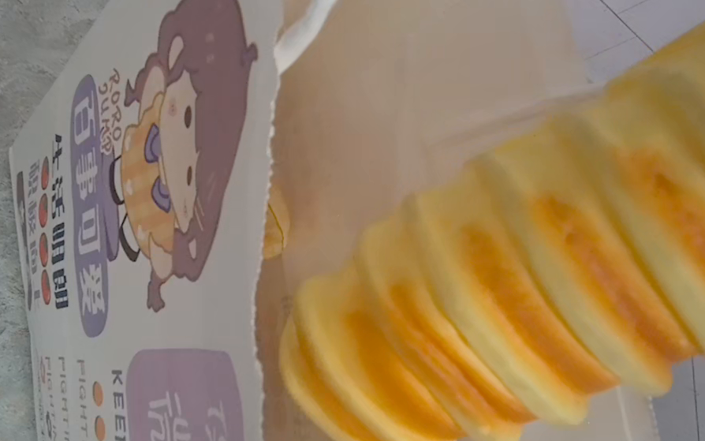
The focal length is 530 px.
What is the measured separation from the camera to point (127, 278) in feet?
0.488

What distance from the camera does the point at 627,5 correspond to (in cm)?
78.0

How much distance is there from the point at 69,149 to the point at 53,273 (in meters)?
0.057

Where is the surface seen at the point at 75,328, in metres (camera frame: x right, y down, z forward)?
(-0.112, 0.041, 0.195)

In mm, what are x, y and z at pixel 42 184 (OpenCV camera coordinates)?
(-150, -16, 230)

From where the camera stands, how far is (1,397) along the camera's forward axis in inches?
10.66

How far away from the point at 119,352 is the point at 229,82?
0.304 feet

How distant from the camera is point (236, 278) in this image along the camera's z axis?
0.101 metres

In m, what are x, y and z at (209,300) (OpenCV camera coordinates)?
(-0.032, 0.016, 0.110)

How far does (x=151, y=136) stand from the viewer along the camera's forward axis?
0.136 metres

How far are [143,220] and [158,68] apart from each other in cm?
3.9

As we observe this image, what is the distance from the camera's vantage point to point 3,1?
303mm

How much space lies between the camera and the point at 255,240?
9.8 cm

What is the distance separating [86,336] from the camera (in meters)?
0.182

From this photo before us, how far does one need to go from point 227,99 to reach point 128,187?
0.059 metres

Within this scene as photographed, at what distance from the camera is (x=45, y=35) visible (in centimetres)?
31.9

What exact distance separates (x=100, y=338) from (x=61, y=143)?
0.284 feet
